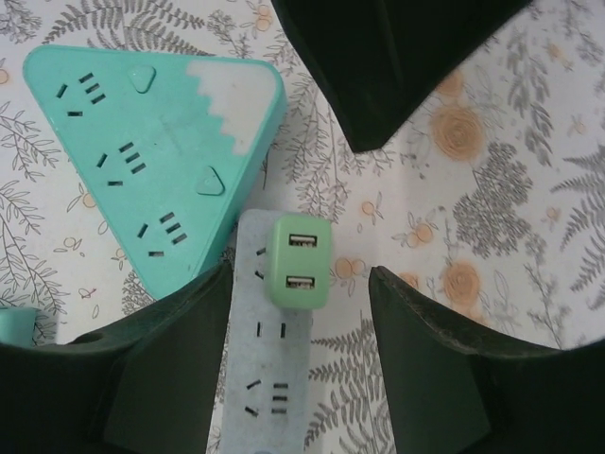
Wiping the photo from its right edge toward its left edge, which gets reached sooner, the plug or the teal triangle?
the plug

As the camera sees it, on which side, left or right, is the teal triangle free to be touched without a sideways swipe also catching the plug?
left

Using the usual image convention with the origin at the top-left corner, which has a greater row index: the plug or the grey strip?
the grey strip

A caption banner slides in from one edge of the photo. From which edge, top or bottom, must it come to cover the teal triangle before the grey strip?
top

